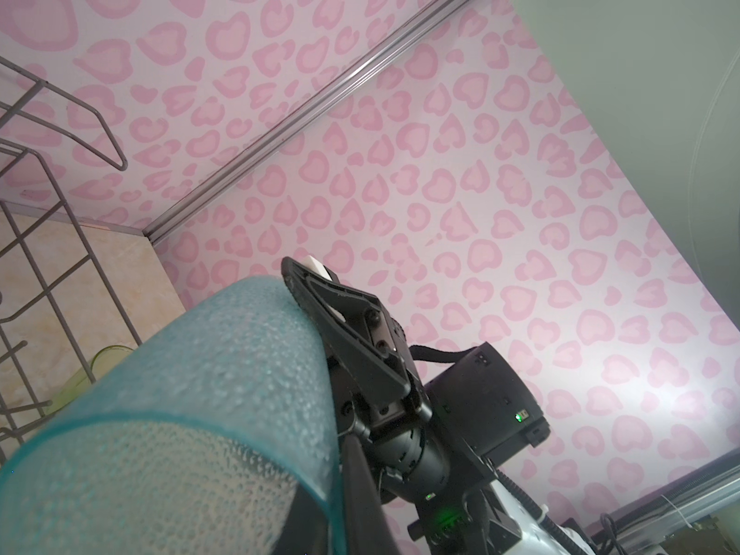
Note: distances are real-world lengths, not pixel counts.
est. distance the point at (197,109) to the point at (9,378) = 44.5 cm
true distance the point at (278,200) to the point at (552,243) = 60.9 cm
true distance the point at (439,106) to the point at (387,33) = 17.9 cm
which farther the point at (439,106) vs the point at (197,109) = the point at (439,106)
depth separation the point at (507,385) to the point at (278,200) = 49.5 cm
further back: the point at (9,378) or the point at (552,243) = the point at (552,243)
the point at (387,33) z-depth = 66.1 cm
